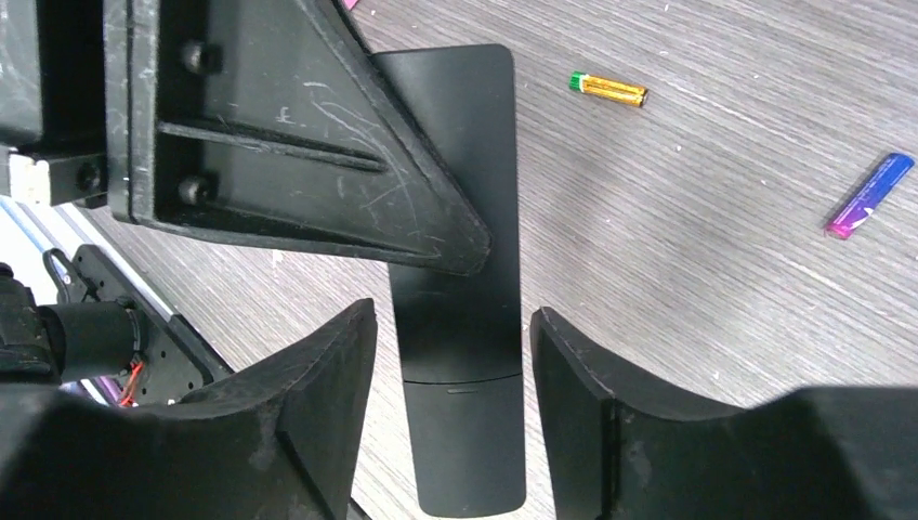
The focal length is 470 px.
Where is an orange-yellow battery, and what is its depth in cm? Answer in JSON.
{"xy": [606, 88], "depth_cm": 25.8}
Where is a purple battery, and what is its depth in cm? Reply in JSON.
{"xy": [869, 195], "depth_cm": 21.2}
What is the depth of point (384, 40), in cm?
32.3
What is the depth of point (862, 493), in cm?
3.2
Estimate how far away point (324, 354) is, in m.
0.099
